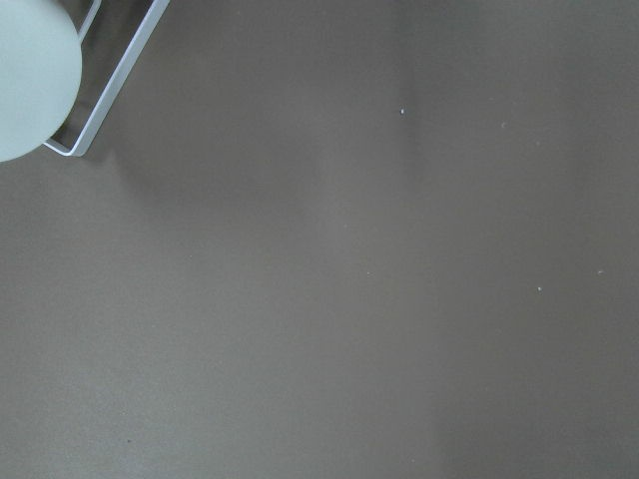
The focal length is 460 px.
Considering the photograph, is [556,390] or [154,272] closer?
[154,272]

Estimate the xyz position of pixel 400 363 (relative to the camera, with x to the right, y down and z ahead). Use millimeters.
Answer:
(52, 78, 297)

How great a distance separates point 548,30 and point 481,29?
0.129 ft

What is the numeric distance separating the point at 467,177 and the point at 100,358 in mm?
252

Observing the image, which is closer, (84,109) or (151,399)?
(84,109)

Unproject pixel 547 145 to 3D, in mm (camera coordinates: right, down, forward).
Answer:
(136, -58, 277)

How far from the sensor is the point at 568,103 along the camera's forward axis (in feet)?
0.897

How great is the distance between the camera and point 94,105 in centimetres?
26.4

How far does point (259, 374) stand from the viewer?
295mm

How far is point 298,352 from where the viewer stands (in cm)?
29.3

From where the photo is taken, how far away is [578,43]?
0.268 meters

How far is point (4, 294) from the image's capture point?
281 millimetres

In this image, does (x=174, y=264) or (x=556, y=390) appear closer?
(x=174, y=264)

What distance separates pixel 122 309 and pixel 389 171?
18.3 cm

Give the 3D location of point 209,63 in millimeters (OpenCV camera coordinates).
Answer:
(-63, -102, 264)

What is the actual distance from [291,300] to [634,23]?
0.852 feet

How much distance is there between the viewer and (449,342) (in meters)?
0.295

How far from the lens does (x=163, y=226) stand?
0.278 meters

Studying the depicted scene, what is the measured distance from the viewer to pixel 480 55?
268 millimetres

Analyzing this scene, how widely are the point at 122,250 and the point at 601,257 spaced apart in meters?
0.295

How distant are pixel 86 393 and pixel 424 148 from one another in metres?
0.259
